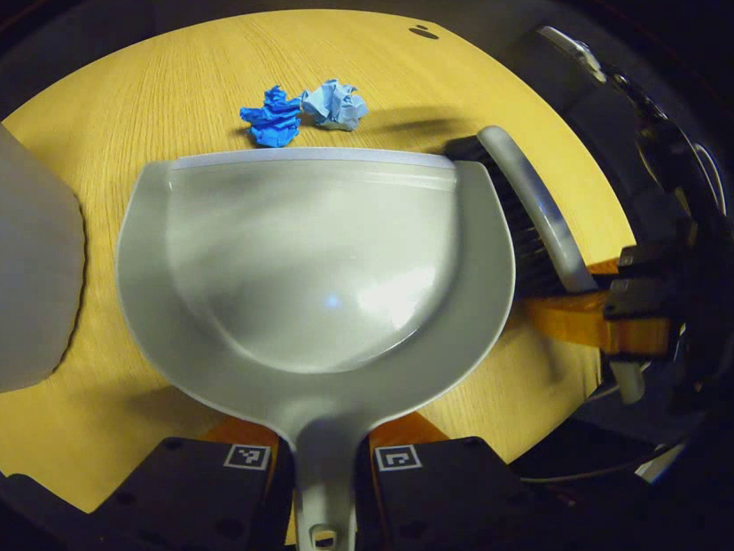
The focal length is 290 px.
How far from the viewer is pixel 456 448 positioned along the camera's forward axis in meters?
0.073

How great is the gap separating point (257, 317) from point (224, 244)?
0.045 meters

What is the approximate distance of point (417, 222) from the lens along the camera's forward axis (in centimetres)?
14.7

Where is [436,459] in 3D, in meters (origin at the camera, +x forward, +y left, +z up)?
(0.068, -0.024, -0.063)

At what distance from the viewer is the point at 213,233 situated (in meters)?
0.126

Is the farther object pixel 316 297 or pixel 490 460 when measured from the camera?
pixel 316 297

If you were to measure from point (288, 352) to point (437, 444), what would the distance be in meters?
0.082

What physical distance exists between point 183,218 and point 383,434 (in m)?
0.148

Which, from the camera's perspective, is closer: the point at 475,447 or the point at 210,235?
the point at 475,447

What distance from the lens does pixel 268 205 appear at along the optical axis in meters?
0.132

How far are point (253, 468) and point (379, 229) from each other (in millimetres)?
128

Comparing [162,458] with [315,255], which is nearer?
[162,458]

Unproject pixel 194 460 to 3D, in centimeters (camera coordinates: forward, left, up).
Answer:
(5.5, 4.8, -6.3)

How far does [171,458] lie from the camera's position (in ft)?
0.173

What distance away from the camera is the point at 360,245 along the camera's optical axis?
0.460ft

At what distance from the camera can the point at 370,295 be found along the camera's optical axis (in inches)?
5.42

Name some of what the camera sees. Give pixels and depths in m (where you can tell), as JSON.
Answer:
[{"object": "wooden desktop", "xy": [172, 86]}, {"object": "grey dustpan", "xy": [313, 262], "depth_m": 0.135}, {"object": "broom", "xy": [534, 208]}]

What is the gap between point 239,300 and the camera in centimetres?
12.6
